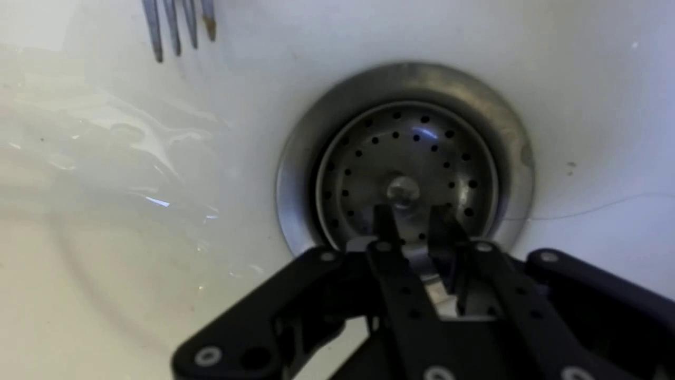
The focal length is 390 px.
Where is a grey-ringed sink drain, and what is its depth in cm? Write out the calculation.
Pixel: (408, 140)
Edge pixels: (283, 151), (532, 177)
Size in pixels = √((532 - 283)² + (177 - 151)²) = 250 px
Real size ≈ 10.6 cm
Depth = focal length × real size / size in pixels = 390 × 10.6 / 250 = 16.5 cm
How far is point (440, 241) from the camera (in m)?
0.154
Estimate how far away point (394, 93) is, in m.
0.154
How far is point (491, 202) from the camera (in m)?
0.169
